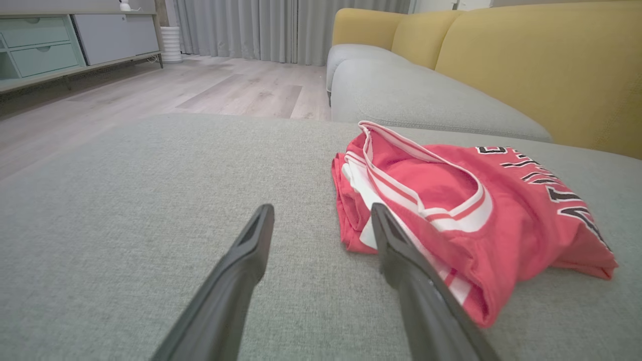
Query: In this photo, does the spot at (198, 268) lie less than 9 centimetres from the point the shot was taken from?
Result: No
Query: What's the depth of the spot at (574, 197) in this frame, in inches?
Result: 7 inches, roughly.
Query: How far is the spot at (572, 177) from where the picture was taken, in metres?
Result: Roughly 0.30 metres.
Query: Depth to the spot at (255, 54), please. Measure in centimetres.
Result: 331 centimetres, roughly.
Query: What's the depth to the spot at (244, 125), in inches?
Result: 15 inches, roughly.
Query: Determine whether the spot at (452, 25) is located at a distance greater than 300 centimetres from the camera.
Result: No
